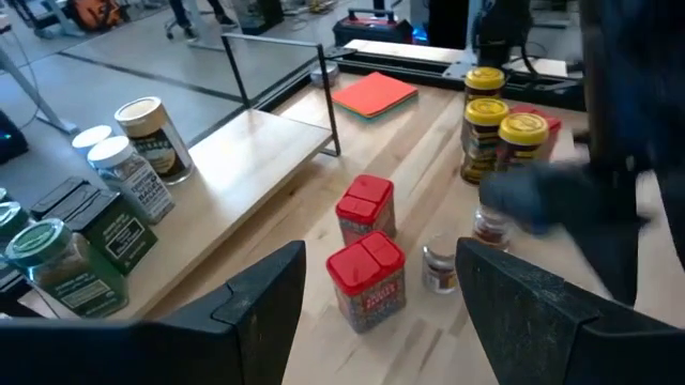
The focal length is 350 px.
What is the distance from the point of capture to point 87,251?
32.3 centimetres

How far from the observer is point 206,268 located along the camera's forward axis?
1.430ft

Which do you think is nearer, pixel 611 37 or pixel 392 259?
pixel 611 37

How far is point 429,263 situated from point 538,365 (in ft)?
0.929

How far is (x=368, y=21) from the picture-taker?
2.158 m

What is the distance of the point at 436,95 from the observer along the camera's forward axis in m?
0.664

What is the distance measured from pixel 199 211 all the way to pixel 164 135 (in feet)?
0.364

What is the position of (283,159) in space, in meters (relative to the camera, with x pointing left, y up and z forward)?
(0.091, 0.052, 0.508)

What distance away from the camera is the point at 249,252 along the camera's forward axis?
0.445 metres

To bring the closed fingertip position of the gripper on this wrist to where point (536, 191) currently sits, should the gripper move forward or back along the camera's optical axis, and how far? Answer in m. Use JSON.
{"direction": "forward", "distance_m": 0.045}

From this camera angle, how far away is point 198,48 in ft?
12.099

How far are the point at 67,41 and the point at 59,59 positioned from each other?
789 millimetres

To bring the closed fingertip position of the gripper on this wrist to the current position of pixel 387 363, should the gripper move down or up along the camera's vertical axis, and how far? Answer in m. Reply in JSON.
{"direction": "down", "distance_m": 0.139}

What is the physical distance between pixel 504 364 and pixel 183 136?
2.617 metres

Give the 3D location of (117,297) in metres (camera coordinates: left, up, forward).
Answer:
(0.229, -0.103, 0.344)

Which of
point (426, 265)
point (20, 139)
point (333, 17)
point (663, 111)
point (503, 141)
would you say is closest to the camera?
point (663, 111)

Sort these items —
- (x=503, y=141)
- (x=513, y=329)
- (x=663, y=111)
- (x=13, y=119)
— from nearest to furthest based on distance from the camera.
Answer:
(x=513, y=329), (x=663, y=111), (x=503, y=141), (x=13, y=119)

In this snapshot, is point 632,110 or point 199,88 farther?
point 199,88

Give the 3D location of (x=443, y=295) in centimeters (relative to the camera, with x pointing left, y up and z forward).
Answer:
(-10.4, -10.6, 36.4)

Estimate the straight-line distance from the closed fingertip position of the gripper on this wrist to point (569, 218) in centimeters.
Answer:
10.3

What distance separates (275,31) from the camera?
375.1 centimetres

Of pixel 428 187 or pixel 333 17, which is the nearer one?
pixel 428 187

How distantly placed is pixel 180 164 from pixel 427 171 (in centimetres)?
35.4

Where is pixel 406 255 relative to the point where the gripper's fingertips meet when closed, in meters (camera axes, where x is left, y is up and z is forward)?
(-0.062, -0.052, 0.299)

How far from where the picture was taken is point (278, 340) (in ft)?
0.261

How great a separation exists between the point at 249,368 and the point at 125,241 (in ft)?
1.261

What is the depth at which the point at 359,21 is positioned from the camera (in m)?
2.187
